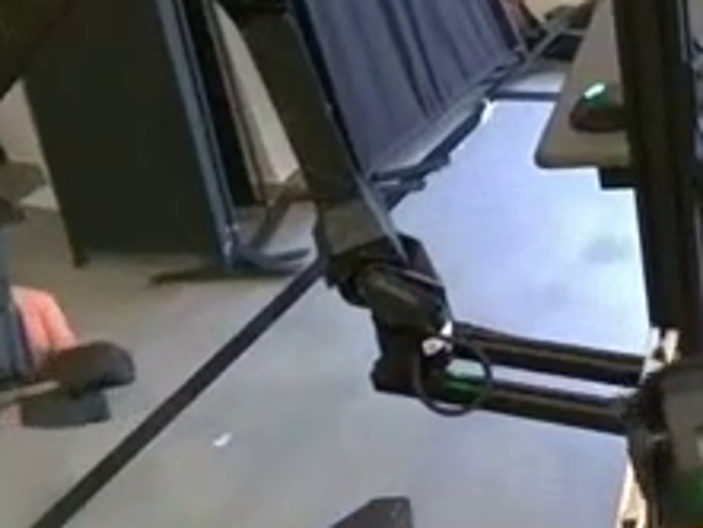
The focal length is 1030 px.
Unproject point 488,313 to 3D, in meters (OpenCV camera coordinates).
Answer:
(0.347, 0.124, 2.582)

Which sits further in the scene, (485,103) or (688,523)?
(485,103)

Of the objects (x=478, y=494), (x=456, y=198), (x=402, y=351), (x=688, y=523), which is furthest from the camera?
(x=456, y=198)

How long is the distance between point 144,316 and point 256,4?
8.106 feet

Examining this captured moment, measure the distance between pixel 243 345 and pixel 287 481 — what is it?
0.590 metres

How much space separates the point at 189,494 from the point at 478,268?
968 millimetres

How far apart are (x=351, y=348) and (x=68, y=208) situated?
115.7 cm

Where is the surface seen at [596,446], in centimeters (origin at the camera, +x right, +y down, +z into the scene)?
(50.3, 37.6, 205.8)

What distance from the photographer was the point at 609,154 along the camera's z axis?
40.51 inches

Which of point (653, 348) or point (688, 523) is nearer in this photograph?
point (688, 523)

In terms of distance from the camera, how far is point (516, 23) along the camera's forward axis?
3834 millimetres

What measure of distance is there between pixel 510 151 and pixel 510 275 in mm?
761

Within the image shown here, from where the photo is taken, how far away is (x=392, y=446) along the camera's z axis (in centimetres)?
224.4

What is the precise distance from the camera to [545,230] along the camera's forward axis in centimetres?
284.6

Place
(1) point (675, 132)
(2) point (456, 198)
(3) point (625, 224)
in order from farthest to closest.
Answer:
(2) point (456, 198)
(3) point (625, 224)
(1) point (675, 132)

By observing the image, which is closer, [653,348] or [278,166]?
[653,348]

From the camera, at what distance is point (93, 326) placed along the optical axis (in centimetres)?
307.0

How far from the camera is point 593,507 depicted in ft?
6.302

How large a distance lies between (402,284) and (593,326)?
1.693 m

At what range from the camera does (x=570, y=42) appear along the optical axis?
3671 millimetres

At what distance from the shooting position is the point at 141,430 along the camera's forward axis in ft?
8.422

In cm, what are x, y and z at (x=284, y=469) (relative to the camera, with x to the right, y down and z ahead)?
(-13.8, 44.9, 228.6)

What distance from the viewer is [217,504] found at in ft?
7.395
